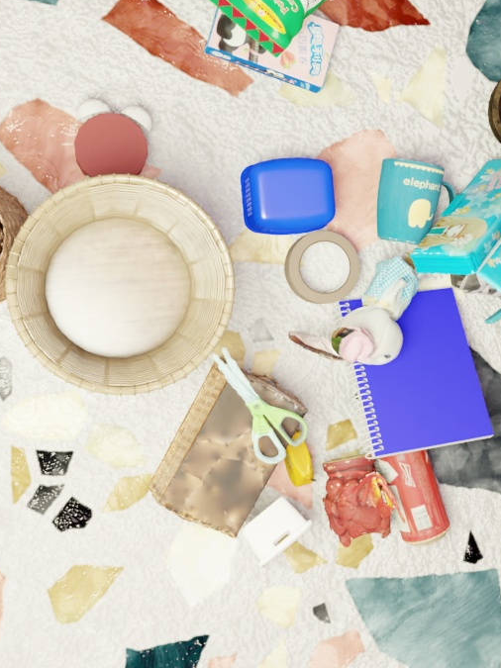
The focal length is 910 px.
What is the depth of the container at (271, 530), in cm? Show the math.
Edges: (251, 550), (298, 510)
True size ≈ 7.6 cm
Size in the image = √((298 − 251)² + (550 − 510)²) = 62 px
Depth = focal length × true size ÷ size in the image = 910 × 7.6 ÷ 62 = 111.5 cm
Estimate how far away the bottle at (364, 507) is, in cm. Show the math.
Edges: (348, 458), (348, 546)
True size ≈ 11.2 cm
Size in the image = 546 − 458 = 88 px
Depth = focal length × true size ÷ size in the image = 910 × 11.2 ÷ 88 = 115.8 cm
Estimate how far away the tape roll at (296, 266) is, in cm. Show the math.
Edges: (284, 266), (360, 266)
True size ≈ 9.9 cm
Size in the image = 360 − 284 = 76 px
Depth = focal length × true size ÷ size in the image = 910 × 9.9 ÷ 76 = 118.5 cm
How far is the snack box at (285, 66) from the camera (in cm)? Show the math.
Edges: (213, 19), (330, 58)
True size ≈ 15.6 cm
Size in the image = √((330 − 213)² + (58 − 19)²) = 123 px
Depth = focal length × true size ÷ size in the image = 910 × 15.6 ÷ 123 = 115.4 cm
